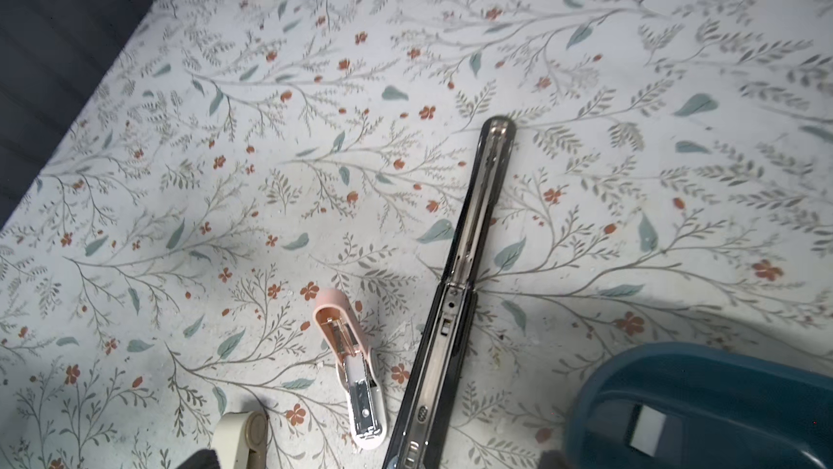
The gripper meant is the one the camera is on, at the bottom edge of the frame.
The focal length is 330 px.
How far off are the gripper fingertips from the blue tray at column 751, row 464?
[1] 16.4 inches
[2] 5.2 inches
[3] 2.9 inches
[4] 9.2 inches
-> [4]
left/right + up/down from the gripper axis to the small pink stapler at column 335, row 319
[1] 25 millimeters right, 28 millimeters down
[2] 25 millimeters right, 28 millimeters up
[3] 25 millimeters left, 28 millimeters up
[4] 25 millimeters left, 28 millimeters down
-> [4]
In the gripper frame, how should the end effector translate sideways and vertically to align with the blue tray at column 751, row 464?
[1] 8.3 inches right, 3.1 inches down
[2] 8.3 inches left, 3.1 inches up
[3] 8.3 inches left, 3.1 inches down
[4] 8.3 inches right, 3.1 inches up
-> [1]
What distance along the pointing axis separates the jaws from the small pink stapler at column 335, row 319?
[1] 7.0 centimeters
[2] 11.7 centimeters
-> [2]
